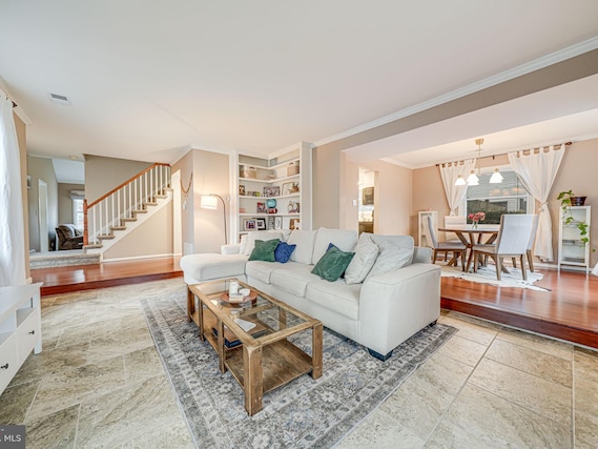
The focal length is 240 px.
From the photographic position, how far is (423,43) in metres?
2.01

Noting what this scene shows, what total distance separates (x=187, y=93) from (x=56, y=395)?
9.26ft

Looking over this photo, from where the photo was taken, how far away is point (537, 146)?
482 cm

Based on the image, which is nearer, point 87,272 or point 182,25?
point 182,25

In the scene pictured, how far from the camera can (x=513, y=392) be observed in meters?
1.51

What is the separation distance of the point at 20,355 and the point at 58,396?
0.43 m

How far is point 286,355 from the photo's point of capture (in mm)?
1670

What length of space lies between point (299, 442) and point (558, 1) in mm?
3085

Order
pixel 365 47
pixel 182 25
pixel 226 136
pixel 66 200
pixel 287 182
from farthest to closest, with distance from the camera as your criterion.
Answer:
pixel 66 200 > pixel 287 182 > pixel 226 136 > pixel 365 47 > pixel 182 25

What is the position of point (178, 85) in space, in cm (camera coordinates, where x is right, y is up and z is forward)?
(-129, 148, 249)

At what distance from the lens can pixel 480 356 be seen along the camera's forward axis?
1.89 meters

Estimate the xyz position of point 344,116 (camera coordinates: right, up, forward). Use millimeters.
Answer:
(618, 1513, 3367)

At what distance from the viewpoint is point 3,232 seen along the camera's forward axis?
2323mm

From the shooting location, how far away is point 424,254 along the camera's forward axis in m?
2.41

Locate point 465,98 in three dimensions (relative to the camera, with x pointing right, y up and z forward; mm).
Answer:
(1828, 1399, 2732)

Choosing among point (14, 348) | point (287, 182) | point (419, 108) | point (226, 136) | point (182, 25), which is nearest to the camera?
point (14, 348)

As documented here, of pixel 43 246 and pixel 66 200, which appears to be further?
pixel 66 200

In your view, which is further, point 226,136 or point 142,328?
point 226,136

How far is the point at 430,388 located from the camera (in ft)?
5.02

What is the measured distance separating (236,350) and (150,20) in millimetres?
2477

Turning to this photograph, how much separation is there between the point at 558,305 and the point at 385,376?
234cm

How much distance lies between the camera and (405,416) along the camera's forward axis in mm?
1311

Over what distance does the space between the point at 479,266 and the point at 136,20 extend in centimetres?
580
